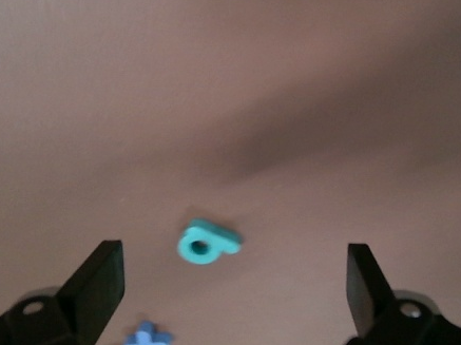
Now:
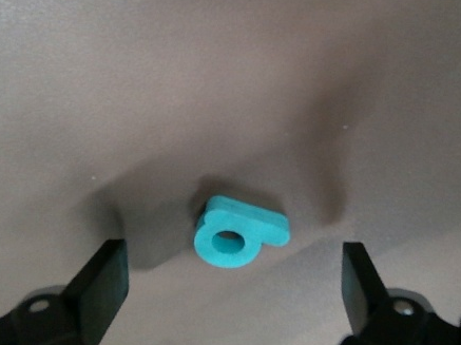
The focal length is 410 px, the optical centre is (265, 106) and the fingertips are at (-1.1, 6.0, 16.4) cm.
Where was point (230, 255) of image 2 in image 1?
[200, 256]
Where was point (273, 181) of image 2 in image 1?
[233, 213]
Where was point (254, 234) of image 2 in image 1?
[217, 245]
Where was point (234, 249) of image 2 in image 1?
[203, 252]
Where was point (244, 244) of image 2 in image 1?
[210, 250]
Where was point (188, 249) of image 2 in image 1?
[172, 249]
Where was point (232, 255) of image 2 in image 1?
[201, 256]
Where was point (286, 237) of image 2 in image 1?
[237, 248]
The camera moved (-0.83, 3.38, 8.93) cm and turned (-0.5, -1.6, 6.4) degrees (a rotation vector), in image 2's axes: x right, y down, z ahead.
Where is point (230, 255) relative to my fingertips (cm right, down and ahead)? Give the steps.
In image 1: (200, 256)
Lens distortion: small
Corrected for the turn = (200, 256) rotated by (0.5, 1.6, -6.4) degrees = (229, 257)
Disparity in y = 257 - 255 = 2 px, too small to triangulate
Estimated depth ~ 14.7 cm
Right of the camera = (x - centre x) * depth / focal length = (230 - 265) * 14.7 / 410 = -1.3 cm
Down from the camera = (y - centre y) * depth / focal length = (255 - 106) * 14.7 / 410 = 5.3 cm
From the fingertips = (right, down, depth) - fingertips = (-1.3, 5.3, 14.7) - (-1.1, 6.0, 16.4) = (-0.2, -0.7, -1.7) cm
Between the fingers? yes
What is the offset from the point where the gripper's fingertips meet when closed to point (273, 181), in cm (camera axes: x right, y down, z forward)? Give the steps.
In image 1: (233, 213)
Lens distortion: small
Corrected for the turn = (233, 213) rotated by (0.5, 1.6, -6.4) degrees = (256, 211)
Disparity in y = 211 - 181 = 30 px
Pixels from centre = 211 - 106 = 105 px
Depth = (focal length * move down - pixels from centre * move ahead) / disparity = (410 * 3.38 - 105 * 8.93) / 30 = (1385.8 - 937.65) / 30 = 448.15 / 30 = 14.9 cm
Right of the camera = (x - centre x) * depth / focal length = (273 - 265) * 14.9 / 410 = 0.3 cm
Down from the camera = (y - centre y) * depth / focal length = (181 - 106) * 14.9 / 410 = 2.7 cm
From the fingertips = (right, down, depth) - fingertips = (0.3, 2.7, 14.9) - (-1.1, 6.0, 16.4) = (1.4, -3.3, -1.5) cm
Between the fingers? no
